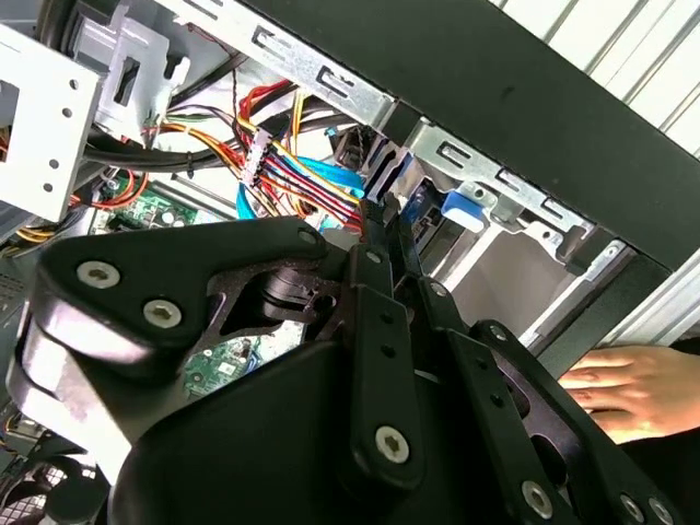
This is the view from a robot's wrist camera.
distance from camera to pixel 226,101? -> Roughly 290 mm from the viewpoint.
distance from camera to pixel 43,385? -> Roughly 74 mm from the viewpoint.
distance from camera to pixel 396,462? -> Roughly 62 mm from the viewpoint.
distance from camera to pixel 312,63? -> Roughly 133 mm from the viewpoint.
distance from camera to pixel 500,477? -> Roughly 67 mm from the viewpoint.
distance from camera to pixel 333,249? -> Roughly 122 mm from the viewpoint.
